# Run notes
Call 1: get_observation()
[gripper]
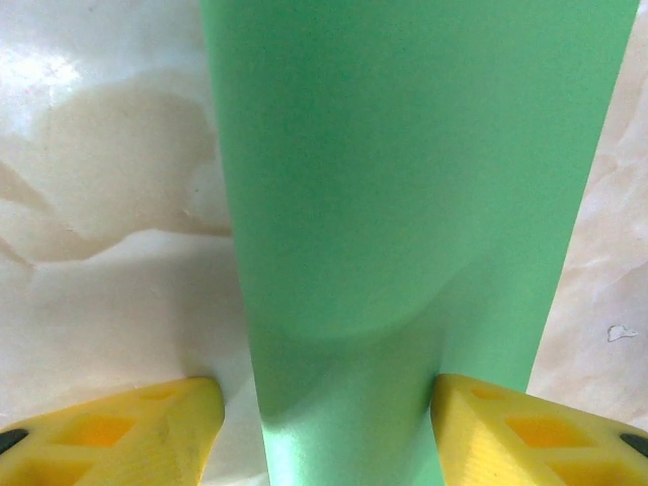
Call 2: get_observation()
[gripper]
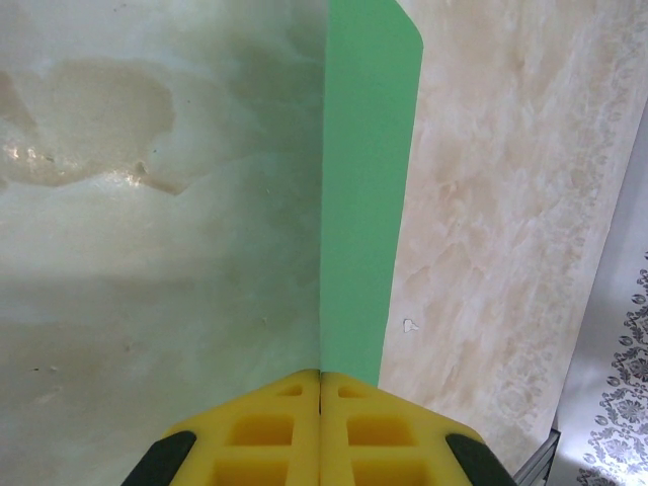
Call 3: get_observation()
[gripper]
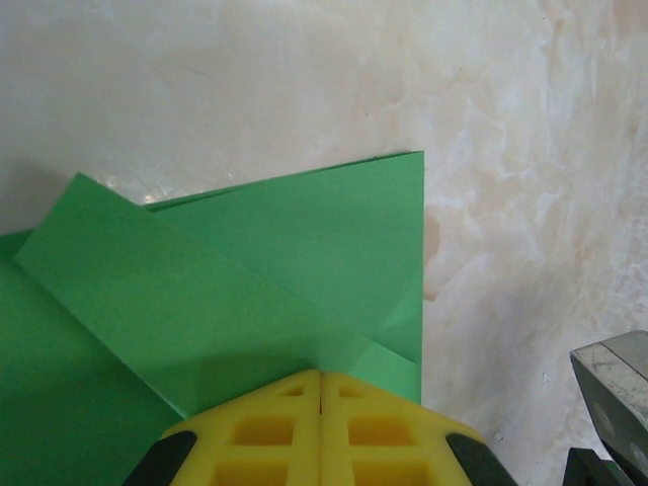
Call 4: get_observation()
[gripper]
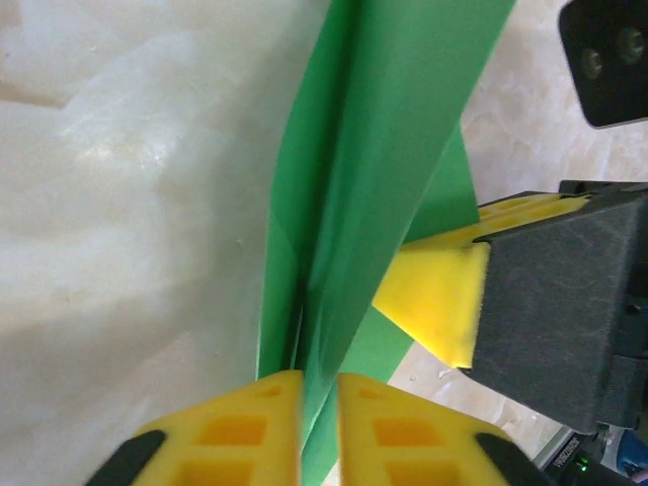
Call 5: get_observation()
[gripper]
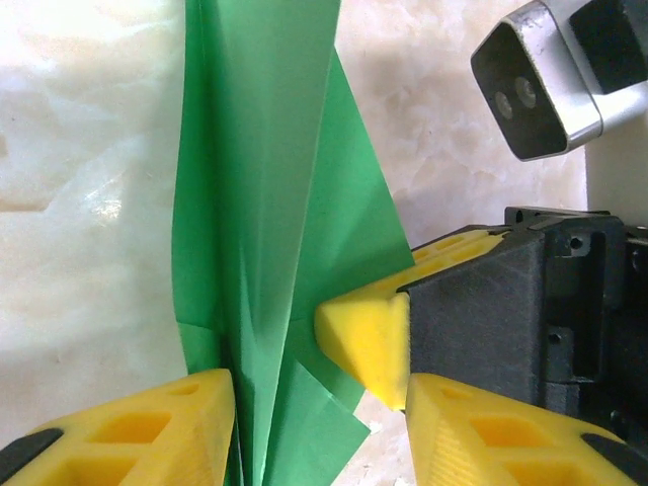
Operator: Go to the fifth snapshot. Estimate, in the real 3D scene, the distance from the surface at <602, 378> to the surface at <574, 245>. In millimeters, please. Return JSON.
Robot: {"result_mm": 36}
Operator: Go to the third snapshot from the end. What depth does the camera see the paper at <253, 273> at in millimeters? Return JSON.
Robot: {"result_mm": 76}
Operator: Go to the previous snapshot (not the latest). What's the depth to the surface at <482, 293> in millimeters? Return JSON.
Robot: {"result_mm": 98}
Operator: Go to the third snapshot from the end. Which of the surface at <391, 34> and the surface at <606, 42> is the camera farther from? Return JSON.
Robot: {"result": "surface at <606, 42>"}
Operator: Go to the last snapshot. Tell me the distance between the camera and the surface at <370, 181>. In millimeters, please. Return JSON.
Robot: {"result_mm": 127}
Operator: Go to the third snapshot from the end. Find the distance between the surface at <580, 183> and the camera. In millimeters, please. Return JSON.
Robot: {"result_mm": 189}
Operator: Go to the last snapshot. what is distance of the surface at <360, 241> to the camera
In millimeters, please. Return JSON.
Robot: {"result_mm": 130}
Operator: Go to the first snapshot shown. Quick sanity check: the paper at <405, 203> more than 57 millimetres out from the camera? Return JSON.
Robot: {"result": true}
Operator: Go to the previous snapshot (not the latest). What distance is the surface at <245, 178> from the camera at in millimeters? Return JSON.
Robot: {"result_mm": 108}
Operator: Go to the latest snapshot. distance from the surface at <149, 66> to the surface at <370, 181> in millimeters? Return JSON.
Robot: {"result_mm": 73}
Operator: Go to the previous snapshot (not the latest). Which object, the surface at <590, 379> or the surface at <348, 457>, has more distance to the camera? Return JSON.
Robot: {"result": "surface at <590, 379>"}
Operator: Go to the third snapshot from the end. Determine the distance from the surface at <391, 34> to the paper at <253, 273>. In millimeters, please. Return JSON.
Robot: {"result_mm": 62}
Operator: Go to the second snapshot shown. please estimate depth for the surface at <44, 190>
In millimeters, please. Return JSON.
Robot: {"result_mm": 80}
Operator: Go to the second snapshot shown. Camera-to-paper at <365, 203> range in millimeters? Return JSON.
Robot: {"result_mm": 145}
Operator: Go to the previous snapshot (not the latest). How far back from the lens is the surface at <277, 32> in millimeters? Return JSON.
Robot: {"result_mm": 105}
